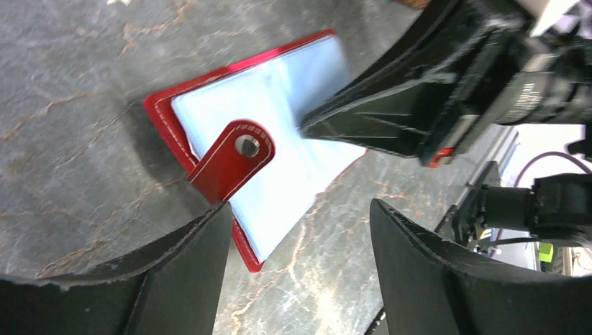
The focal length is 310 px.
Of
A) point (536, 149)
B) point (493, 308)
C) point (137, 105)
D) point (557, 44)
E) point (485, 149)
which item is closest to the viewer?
point (493, 308)

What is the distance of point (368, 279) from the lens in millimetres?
276

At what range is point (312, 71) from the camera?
0.22 metres

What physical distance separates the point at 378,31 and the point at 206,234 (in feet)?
0.84

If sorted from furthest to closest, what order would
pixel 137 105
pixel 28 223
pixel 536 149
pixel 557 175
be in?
pixel 536 149 → pixel 557 175 → pixel 137 105 → pixel 28 223

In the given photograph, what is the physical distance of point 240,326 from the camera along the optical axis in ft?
0.61

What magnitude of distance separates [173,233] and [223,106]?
0.08 m

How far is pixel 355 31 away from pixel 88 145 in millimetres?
219

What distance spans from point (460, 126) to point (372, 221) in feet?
0.29

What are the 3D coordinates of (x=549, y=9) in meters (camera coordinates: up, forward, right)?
(0.074, 0.142, 0.119)

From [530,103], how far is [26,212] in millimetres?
258

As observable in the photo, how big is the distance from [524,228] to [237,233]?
0.42 m

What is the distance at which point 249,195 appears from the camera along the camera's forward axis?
0.17m

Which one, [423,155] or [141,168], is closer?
[141,168]

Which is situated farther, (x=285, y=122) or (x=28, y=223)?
(x=285, y=122)

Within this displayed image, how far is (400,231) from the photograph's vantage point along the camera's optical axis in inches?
3.95

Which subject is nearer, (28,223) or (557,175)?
(28,223)

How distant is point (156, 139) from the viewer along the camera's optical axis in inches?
6.07

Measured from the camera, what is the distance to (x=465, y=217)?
16.31 inches

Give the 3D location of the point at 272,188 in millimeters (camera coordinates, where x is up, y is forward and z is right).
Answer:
(-13, 186, -14)

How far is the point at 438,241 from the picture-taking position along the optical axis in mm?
91

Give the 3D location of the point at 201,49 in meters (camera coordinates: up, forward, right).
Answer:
(0.064, 0.170, -0.051)

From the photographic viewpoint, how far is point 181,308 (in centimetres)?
8.7
